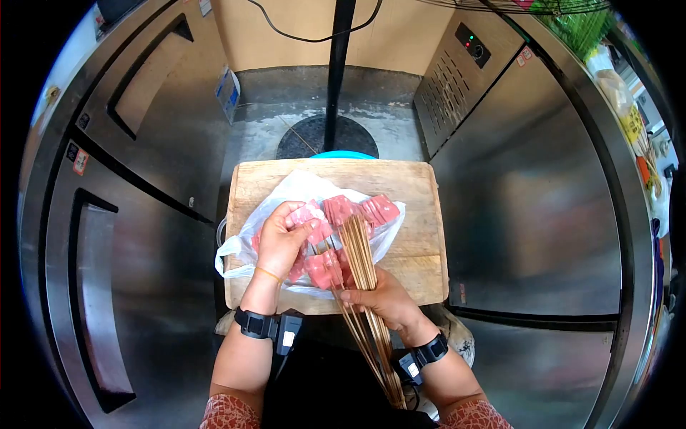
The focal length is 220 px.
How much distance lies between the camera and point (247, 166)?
465mm

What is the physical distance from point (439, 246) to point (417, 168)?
195mm

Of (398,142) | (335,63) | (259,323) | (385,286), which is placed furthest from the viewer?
(398,142)

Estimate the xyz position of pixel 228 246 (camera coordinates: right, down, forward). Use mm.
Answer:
(-234, 51, 369)

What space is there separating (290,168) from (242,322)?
1.112 feet

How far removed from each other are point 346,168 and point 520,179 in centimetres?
51.2

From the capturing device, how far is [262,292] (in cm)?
26.0

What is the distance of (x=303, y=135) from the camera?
859mm

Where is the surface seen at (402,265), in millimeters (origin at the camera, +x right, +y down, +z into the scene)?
(108, 98, 455)

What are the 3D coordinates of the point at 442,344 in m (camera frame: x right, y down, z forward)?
(0.135, 0.188, 0.273)

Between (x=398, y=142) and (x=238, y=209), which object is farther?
(x=398, y=142)

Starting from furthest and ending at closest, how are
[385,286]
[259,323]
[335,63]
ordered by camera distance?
[335,63], [385,286], [259,323]

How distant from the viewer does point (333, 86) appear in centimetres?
48.4

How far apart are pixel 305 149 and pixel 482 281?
0.79 meters

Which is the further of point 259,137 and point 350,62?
point 259,137

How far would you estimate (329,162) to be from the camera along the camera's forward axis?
48.6 centimetres

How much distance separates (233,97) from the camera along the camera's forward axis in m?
0.65

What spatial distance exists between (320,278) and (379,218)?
187 millimetres

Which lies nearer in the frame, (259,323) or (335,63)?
(259,323)

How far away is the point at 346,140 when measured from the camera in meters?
0.90

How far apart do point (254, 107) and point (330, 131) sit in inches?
19.04

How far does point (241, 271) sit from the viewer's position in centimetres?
39.9

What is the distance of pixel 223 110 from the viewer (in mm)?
599
